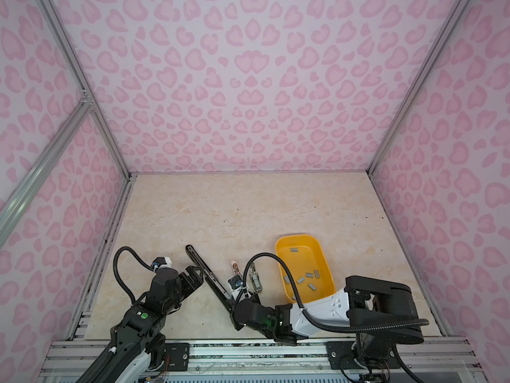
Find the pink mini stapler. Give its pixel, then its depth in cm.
(234, 264), 86.9 cm
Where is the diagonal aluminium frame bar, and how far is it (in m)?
(37, 172), 0.692 m
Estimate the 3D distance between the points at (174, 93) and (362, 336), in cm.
97.1
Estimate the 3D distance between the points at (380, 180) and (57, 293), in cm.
137.5
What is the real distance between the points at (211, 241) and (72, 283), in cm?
49.7
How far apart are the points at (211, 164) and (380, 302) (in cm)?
91.2
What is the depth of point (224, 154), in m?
1.20
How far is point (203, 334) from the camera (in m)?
0.80
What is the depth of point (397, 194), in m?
1.10
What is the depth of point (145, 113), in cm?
102.7
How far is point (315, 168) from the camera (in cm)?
126.0
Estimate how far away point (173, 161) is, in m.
1.22
